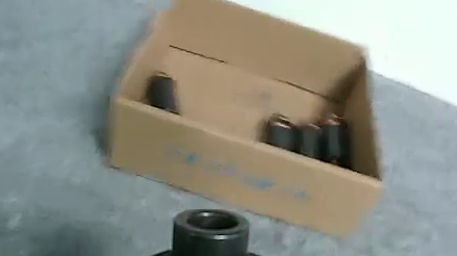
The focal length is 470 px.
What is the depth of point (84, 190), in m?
0.261
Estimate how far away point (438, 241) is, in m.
0.311
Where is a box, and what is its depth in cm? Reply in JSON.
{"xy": [244, 66], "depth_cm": 38.3}
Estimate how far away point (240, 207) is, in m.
0.283
